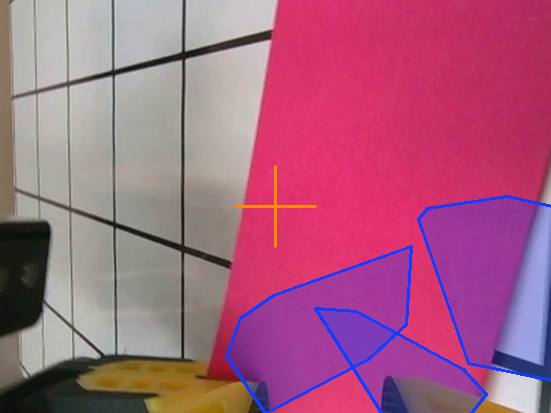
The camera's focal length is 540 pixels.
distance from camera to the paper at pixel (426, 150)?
I'd estimate 156 mm.

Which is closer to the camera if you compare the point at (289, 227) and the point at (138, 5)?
It looks like the point at (289, 227) is nearer.

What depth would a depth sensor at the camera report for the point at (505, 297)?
138 mm.

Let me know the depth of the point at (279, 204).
About 205 mm from the camera.

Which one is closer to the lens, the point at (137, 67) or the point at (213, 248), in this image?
The nearer one is the point at (213, 248).

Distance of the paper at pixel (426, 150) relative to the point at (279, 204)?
Approximately 67 mm.

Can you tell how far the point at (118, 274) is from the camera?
Around 370 mm.

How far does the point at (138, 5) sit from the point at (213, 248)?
About 159 mm, straight-line.

